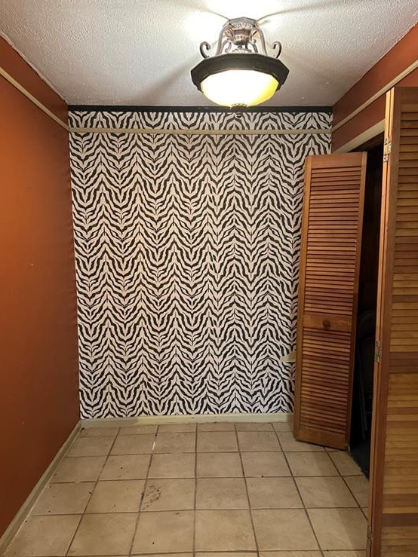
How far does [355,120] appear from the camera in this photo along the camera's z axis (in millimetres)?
2324

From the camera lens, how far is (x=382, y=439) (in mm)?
1434

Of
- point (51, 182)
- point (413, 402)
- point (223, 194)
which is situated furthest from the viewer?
point (223, 194)

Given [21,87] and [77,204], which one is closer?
[21,87]

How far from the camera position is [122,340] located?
2.78 meters

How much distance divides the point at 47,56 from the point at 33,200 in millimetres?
797

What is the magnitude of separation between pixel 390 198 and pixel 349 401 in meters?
1.61

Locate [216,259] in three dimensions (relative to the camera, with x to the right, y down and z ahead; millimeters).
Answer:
(57, -150, 2756)

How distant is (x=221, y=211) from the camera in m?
2.72

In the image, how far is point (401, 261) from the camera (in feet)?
4.51

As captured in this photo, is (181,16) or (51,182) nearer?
(181,16)

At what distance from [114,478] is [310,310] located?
1.73 m

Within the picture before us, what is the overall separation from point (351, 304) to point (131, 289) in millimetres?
1640

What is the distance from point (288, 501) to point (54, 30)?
2794 mm

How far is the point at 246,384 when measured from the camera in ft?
9.40

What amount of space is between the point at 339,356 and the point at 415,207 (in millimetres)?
1348

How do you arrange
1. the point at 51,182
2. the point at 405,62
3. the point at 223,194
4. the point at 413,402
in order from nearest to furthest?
1. the point at 413,402
2. the point at 405,62
3. the point at 51,182
4. the point at 223,194

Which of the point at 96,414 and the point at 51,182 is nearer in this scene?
the point at 51,182

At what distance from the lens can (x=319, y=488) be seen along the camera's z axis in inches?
82.3

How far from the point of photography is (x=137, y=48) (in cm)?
184

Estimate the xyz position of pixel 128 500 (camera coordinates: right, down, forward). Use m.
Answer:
(-0.47, 1.29, 1.99)

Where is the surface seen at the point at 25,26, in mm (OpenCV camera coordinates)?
(-877, -1206, 1659)

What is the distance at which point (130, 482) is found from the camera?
2.15m
